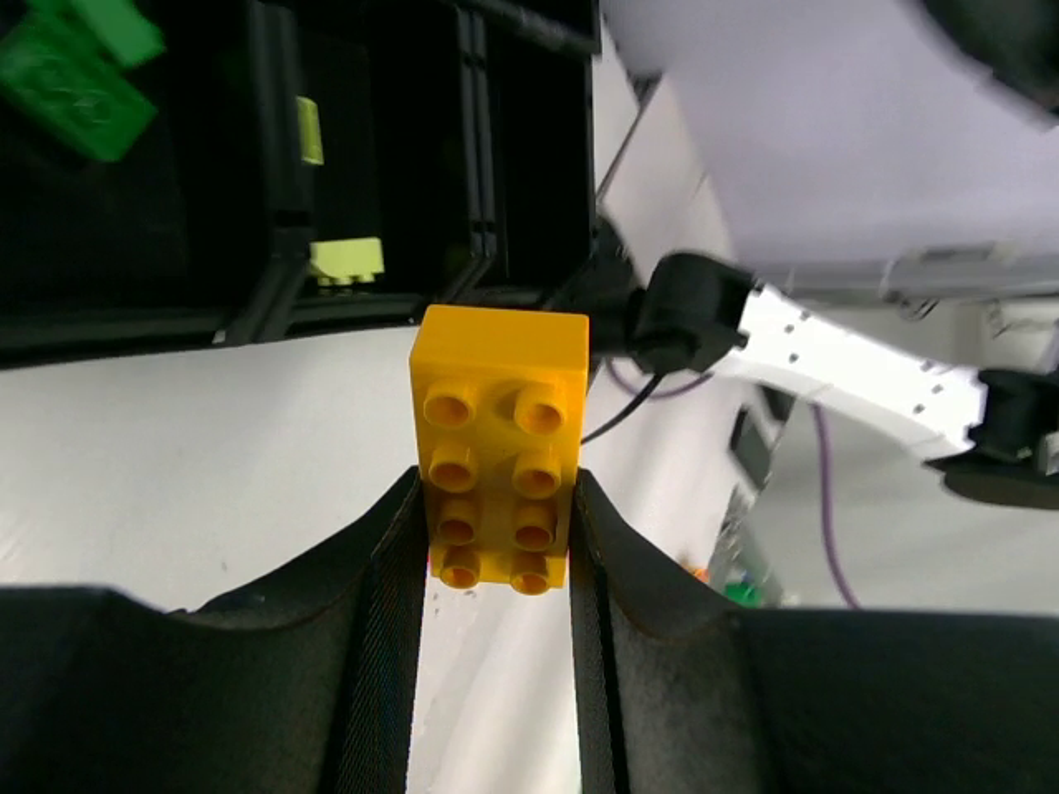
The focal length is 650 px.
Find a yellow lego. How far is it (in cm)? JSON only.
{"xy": [498, 373], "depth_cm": 11.1}
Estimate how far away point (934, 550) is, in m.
1.482
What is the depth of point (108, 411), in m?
0.297
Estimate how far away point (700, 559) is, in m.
0.863
